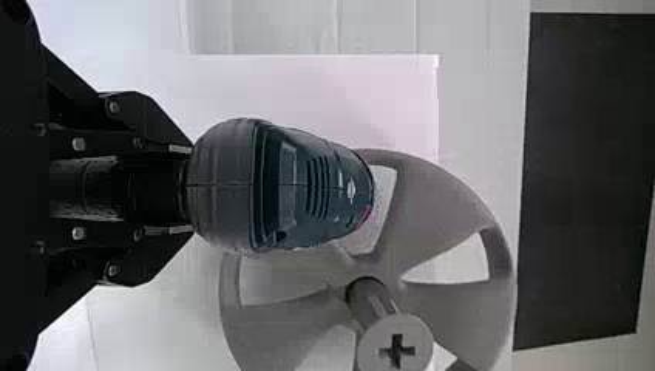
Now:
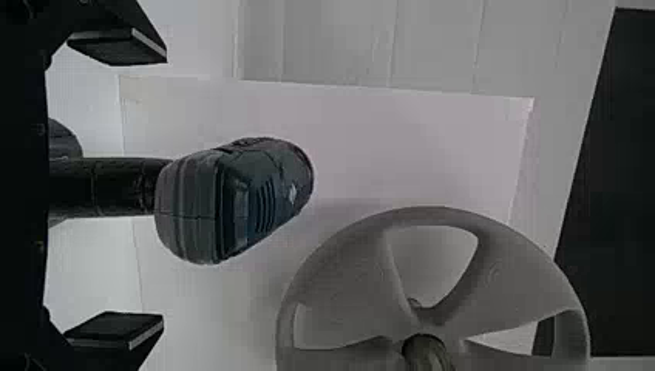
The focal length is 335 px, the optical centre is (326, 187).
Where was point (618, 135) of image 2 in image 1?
[555, 120]
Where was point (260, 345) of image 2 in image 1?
[212, 319]
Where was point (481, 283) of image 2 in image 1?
[403, 210]
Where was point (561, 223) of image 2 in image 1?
[518, 207]
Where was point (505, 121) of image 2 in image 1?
[418, 77]
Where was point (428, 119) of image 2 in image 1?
[348, 80]
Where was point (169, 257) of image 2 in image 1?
hidden
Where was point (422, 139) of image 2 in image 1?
[345, 99]
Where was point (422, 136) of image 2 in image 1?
[344, 96]
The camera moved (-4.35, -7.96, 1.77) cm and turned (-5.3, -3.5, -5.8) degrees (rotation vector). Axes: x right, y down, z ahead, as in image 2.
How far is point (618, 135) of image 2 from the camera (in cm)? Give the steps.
In image 1: (555, 120)
Lens distortion: small
Without the rotation = (555, 120) rotated by (5.3, 3.5, 5.8) degrees = (599, 110)
Disparity in y = 110 - 135 = -25 px
Pixels from centre = 110 - 187 = -77 px
Depth = (focal length * move down - pixels from centre * move ahead) / disparity = (335 * (-7.96) - (-77) * 1.77) / (-25) = (-2666.6 - (-136.29)) / (-25) = -2530.31 / (-25) = 101.2 cm
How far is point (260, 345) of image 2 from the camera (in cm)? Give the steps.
In image 1: (212, 319)
Lens distortion: small
Without the rotation = (212, 319) rotated by (5.3, 3.5, 5.8) degrees = (227, 272)
Disparity in y = 272 - 345 = -73 px
Pixels from centre = 272 - 187 = 85 px
Depth = (focal length * move down - pixels from centre * move ahead) / disparity = (335 * (-7.96) - 85 * 1.77) / (-73) = (-2666.6 - 150.45) / (-73) = -2817.05 / (-73) = 38.6 cm
